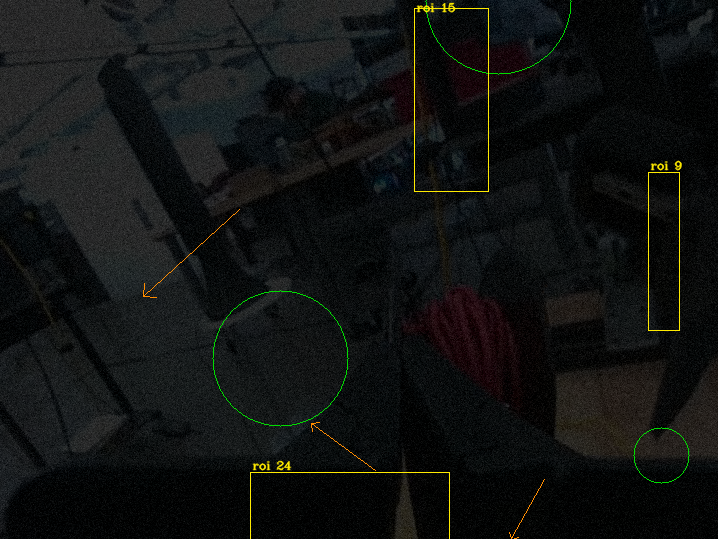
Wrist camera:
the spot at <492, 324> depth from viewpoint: 13 cm
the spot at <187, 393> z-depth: 302 cm
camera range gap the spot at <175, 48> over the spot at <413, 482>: 464 cm
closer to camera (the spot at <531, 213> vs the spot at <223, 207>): the spot at <531, 213>
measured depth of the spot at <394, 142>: 222 cm
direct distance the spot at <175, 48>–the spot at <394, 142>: 356 cm
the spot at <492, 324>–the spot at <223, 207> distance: 274 cm
